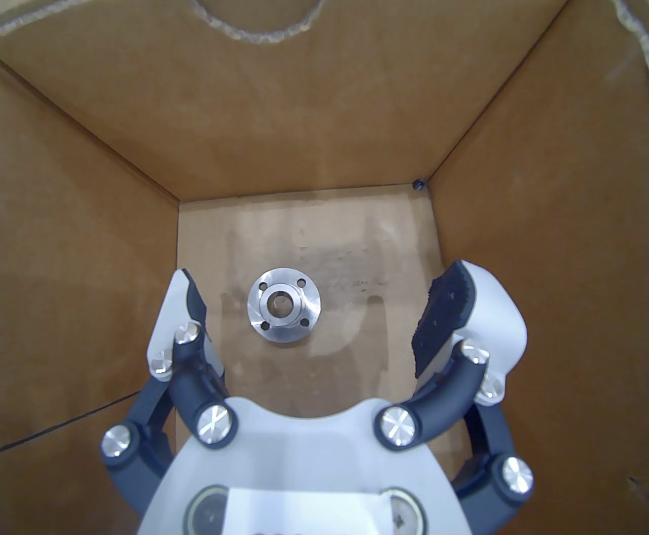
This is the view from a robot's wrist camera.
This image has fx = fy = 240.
[request] Does the round silver metal flange @ <282, 300> measure less than 4 cm from side to side? Reply YES or NO.
[reply] NO
